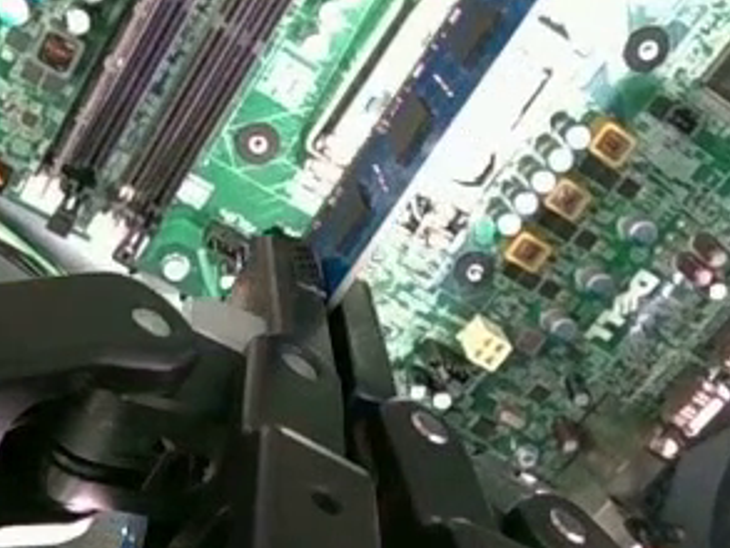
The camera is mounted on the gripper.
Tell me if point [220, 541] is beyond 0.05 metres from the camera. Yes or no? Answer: yes
